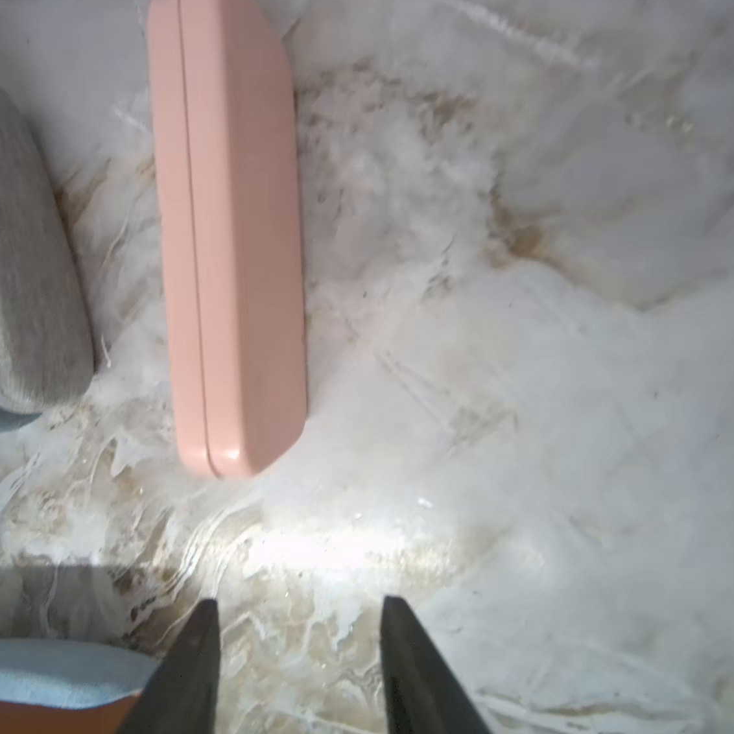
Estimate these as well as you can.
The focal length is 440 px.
How does the arm need to move the fingertips, in the gripper frame, to reach the case near <222, 82>? Answer: 0.027 m to the left, 0.103 m up and 0.100 m forward, relative to the hand.
